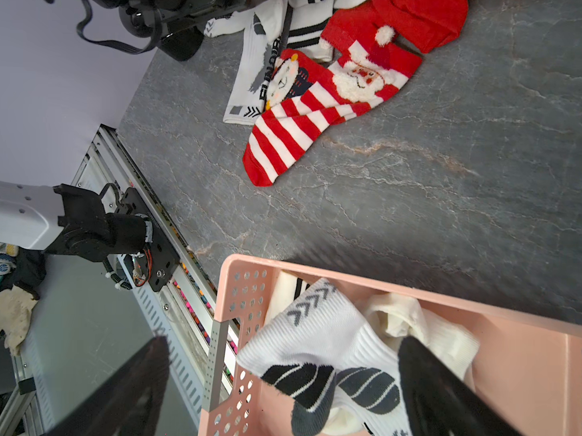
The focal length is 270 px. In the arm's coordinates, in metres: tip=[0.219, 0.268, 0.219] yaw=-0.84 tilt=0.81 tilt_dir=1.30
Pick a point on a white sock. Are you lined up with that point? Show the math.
White sock: pixel (312, 16)
Where the gripper would land if lowered straight down: (368, 301)
Offset right in the image ~ -0.070 m
Offset up in the image ~ 0.333 m
Image right, in the arm's axes = (cos(yaw), sin(yaw)) = (cos(-0.84), sin(-0.84)) = (0.667, -0.745)
Image up, in the arm's axes = (-sin(yaw), cos(yaw)) = (0.745, 0.667)
Move = offset right * image right + offset up * image up = -0.070 * (0.667, -0.745) + 0.333 * (0.745, 0.667) = (0.201, 0.274) m
New position = tip + move = (0.219, 0.268) + (0.201, 0.274) = (0.420, 0.542) m
Length of the move = sqrt(0.201**2 + 0.274**2) = 0.340 m
Lined up (within 0.02 m)? 0.340 >= 0.02, so no
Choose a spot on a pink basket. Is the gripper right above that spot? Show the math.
Pink basket: pixel (571, 381)
Where the gripper would land if lowered straight down: (368, 301)
Offset right in the image ~ 0.129 m
Offset up in the image ~ -0.049 m
Image right, in the arm's axes = (cos(yaw), sin(yaw)) = (cos(-0.84), sin(-0.84)) = (0.667, -0.745)
Image up, in the arm's axes = (-sin(yaw), cos(yaw)) = (0.745, 0.667)
Move = offset right * image right + offset up * image up = 0.129 * (0.667, -0.745) + (-0.049) * (0.745, 0.667) = (0.050, -0.129) m
New position = tip + move = (0.219, 0.268) + (0.050, -0.129) = (0.269, 0.139) m
Length of the move = sqrt(0.050**2 + (-0.129)**2) = 0.138 m
Lined up (within 0.02 m)? 0.138 >= 0.02, so no
